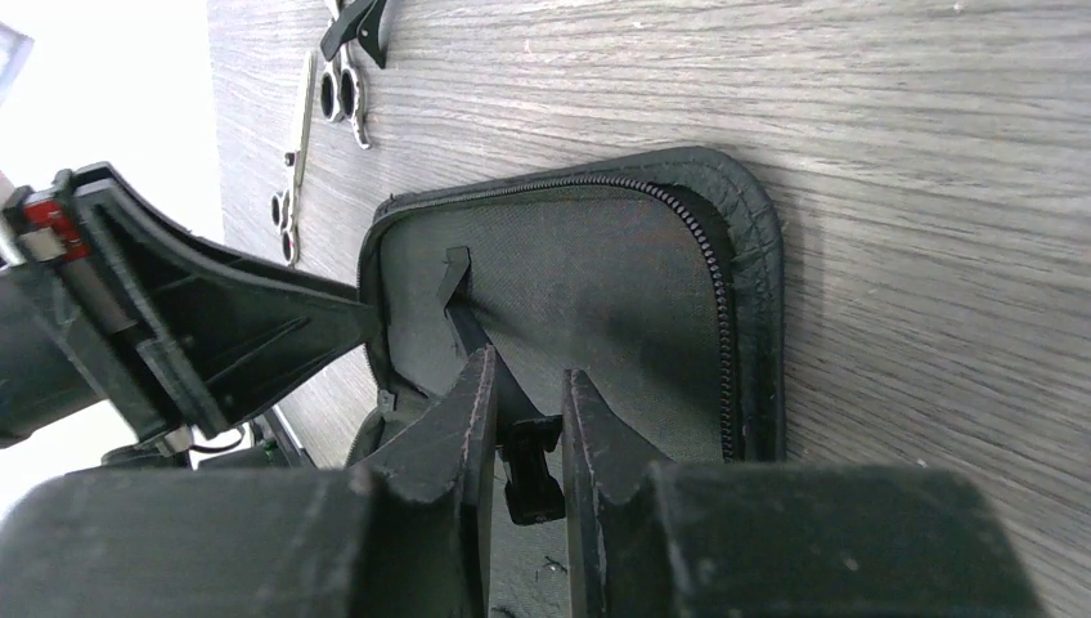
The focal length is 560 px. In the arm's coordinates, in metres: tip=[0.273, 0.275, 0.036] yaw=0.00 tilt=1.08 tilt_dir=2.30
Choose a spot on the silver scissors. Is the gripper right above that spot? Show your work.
Silver scissors: pixel (286, 198)
Going straight down, the gripper lands at: (601, 360)
Offset right in the image ≈ -0.313 m
Offset up in the image ≈ 0.054 m
Image right, in the arm's axes = (cos(yaw), sin(yaw)) = (cos(0.00), sin(0.00)) = (1.000, 0.000)
Image up, in the arm's axes = (-sin(yaw), cos(yaw)) = (0.000, 1.000)
Move = offset right × image right + offset up × image up = -0.313 × (1.000, 0.000) + 0.054 × (0.000, 1.000) = (-0.313, 0.054) m
Goal = tip + move = (0.273, 0.275) + (-0.313, 0.054) = (-0.040, 0.329) m
Distance to move = √((-0.313)² + 0.054²) = 0.318 m
Lined up (within 0.02 m)? 0.318 ≥ 0.02, so no
